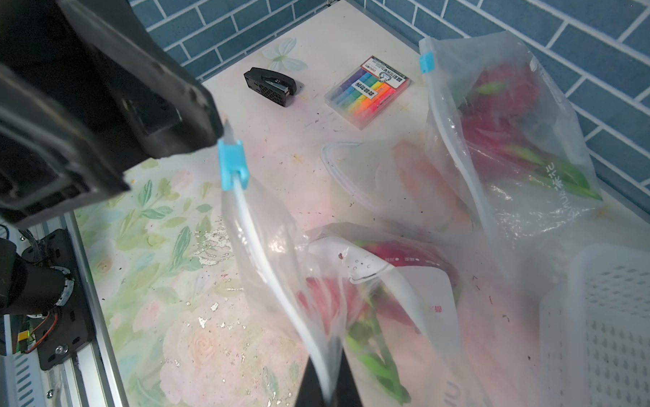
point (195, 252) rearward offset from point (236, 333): 2 inches
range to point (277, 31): 25 inches
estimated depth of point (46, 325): 14 inches
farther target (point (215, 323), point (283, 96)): point (283, 96)
